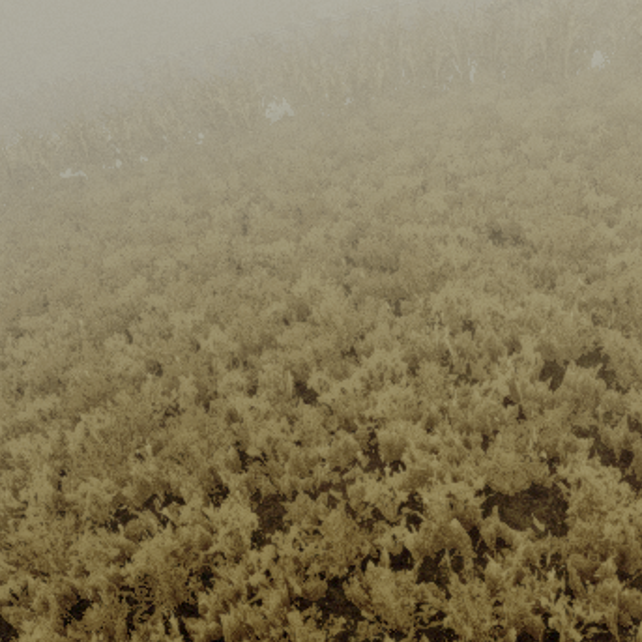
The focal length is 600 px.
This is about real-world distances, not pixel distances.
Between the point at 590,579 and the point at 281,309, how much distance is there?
5.05 m

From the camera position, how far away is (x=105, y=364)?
7693 mm

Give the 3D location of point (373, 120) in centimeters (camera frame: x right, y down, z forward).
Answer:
(132, -525, 1602)

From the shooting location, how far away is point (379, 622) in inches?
181

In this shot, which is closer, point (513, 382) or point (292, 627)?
point (292, 627)

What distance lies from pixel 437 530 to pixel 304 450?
157 centimetres

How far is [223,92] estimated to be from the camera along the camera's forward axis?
1780cm

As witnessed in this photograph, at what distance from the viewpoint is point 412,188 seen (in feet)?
35.5

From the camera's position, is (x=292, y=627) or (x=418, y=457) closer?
(x=292, y=627)

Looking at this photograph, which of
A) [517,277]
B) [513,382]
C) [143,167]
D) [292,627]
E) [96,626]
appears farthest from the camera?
[143,167]

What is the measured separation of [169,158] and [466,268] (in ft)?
41.0

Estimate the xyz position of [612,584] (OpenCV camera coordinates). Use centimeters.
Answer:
(197, 180, 419)

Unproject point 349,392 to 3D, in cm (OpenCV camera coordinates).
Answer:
(28, 77, 646)

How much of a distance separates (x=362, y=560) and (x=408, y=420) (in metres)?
1.62

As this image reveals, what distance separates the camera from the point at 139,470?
6.14 m

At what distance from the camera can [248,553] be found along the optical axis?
16.5ft

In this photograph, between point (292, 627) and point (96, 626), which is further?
point (96, 626)

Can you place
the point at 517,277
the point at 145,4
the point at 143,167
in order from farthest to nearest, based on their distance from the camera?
the point at 145,4 > the point at 143,167 > the point at 517,277

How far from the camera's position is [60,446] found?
6.73 meters

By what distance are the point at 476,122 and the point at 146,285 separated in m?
7.72

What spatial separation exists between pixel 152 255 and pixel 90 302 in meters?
1.98

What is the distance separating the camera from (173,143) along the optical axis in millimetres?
18800
